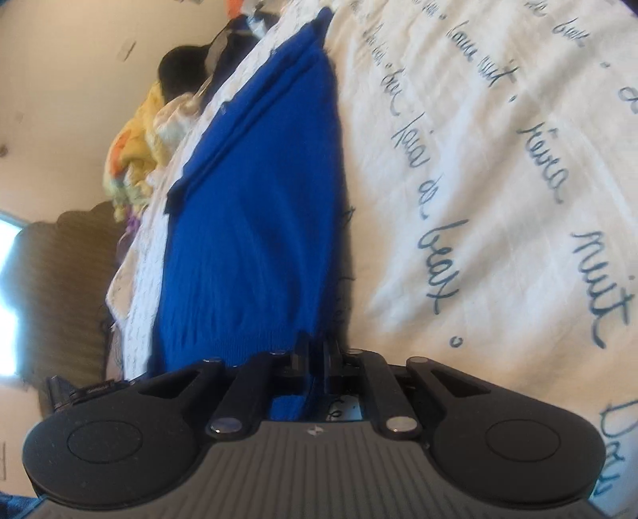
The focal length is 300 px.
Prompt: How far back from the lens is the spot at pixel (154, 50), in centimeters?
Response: Around 153.1 centimeters.

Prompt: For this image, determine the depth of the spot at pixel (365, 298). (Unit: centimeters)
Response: Looks like 15.4 centimeters.

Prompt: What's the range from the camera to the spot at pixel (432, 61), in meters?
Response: Somewhere near 0.158 meters.

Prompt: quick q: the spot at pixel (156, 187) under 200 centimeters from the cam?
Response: yes

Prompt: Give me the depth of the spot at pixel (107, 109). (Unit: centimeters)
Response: The camera is 166.0 centimeters from the spot at pixel (107, 109).

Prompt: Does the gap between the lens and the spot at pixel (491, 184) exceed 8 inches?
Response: no

